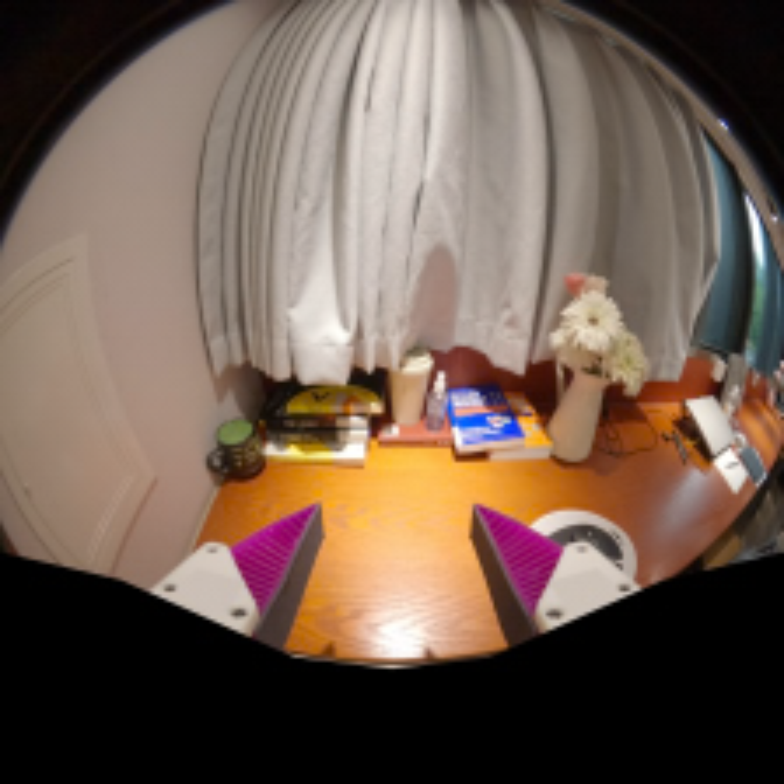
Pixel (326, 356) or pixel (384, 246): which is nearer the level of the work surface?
Pixel (326, 356)
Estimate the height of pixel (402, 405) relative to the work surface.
7.5 cm
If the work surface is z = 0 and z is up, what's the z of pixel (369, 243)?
41.2 cm
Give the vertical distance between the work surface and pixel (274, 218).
46.4 cm
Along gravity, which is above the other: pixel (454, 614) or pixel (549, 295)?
Pixel (549, 295)
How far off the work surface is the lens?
44.5 cm
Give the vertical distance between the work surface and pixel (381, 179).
51.8 cm
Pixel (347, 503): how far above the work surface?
0.0 cm
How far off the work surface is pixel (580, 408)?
12.5 cm
